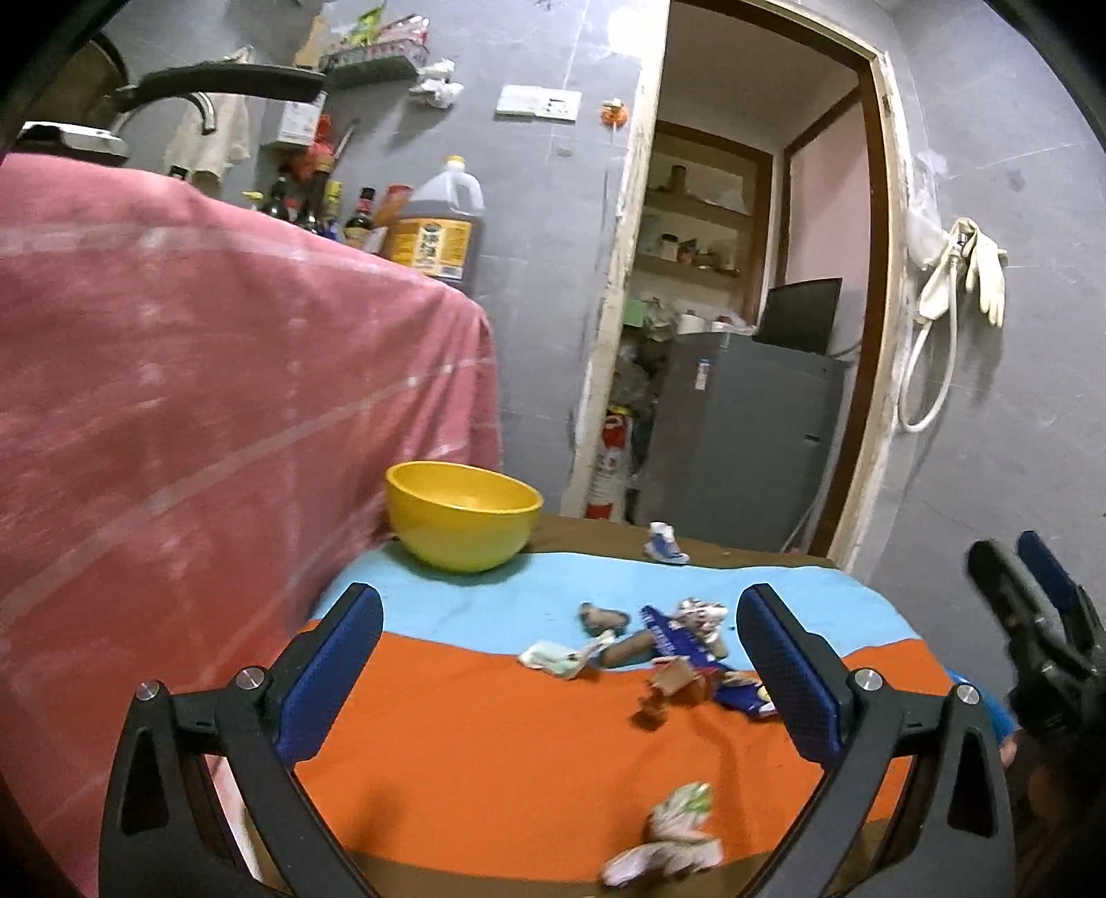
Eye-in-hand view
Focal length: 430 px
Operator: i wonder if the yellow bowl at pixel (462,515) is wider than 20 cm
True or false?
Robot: false
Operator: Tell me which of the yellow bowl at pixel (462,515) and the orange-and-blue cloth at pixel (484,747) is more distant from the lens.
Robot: yellow bowl
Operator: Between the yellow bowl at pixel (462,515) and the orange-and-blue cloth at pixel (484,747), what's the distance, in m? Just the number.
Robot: 0.165
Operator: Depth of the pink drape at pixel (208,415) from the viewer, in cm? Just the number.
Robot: 14.0
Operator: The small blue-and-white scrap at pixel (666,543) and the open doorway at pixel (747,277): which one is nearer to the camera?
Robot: small blue-and-white scrap
